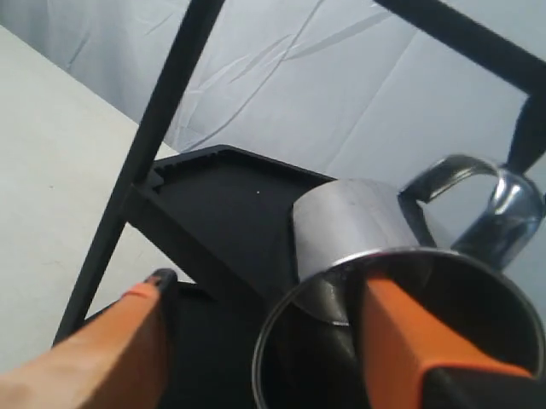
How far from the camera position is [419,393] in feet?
0.246

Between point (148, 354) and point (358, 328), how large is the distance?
0.178ft

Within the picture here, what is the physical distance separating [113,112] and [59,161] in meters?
0.172

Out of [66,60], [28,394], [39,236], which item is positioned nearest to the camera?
[28,394]

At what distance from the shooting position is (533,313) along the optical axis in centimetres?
11.9

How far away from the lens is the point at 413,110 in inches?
22.37

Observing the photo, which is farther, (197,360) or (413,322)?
(197,360)

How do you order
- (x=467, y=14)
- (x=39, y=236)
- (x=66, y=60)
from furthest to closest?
(x=66, y=60)
(x=467, y=14)
(x=39, y=236)

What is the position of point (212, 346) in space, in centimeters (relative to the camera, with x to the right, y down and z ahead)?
(-5.2, 14.1, 37.4)

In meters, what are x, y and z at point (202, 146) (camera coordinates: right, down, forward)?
(-0.120, -0.071, 0.728)

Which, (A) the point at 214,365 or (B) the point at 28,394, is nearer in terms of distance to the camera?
(B) the point at 28,394

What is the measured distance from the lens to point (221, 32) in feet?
2.144

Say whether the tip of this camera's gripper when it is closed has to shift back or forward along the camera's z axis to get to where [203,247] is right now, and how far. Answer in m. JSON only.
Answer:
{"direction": "forward", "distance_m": 0.095}

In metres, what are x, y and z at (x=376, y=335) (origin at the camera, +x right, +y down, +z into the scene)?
(0.025, 0.035, 0.099)

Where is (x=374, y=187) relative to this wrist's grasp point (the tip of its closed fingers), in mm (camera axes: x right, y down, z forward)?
(42, -32, 51)

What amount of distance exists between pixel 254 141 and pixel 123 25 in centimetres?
30.6

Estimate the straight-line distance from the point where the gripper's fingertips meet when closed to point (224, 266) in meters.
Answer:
0.095

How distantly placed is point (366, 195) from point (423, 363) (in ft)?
0.310

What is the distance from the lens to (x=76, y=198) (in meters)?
0.462

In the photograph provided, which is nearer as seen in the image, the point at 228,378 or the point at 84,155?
the point at 228,378

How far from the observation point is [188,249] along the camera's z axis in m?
0.220

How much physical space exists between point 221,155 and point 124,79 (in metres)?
0.526

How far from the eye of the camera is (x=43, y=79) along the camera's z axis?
0.628 metres

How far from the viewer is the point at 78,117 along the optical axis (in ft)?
1.942

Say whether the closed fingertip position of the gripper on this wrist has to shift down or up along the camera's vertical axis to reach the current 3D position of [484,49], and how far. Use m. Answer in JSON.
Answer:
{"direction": "up", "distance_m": 0.077}

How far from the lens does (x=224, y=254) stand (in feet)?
0.726

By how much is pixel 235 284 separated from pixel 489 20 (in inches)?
18.43
